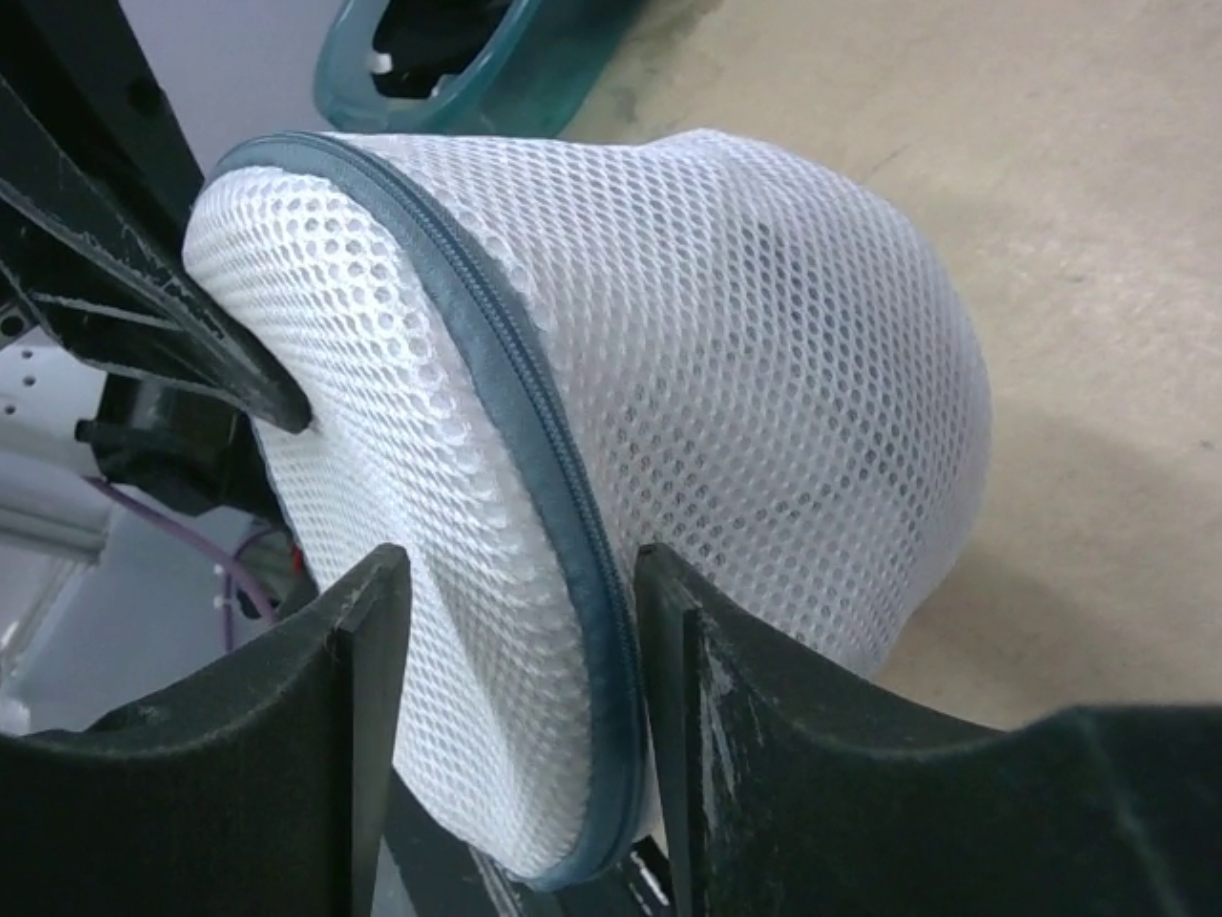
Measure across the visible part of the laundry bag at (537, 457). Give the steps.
Physical span ≈ 17.6 cm
Opposite edges: (307, 558), (948, 279)
Span in pixels = sqrt((948 - 307)^2 + (558 - 279)^2) = 699 px
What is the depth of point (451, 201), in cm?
13.6
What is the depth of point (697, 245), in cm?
15.1
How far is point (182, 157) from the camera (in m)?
0.195
